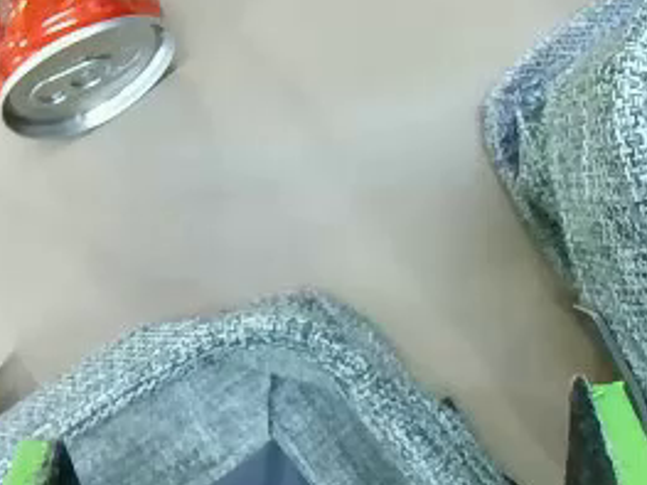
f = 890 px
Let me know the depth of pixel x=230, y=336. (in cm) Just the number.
18
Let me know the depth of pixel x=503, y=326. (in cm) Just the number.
24
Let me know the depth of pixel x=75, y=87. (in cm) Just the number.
24
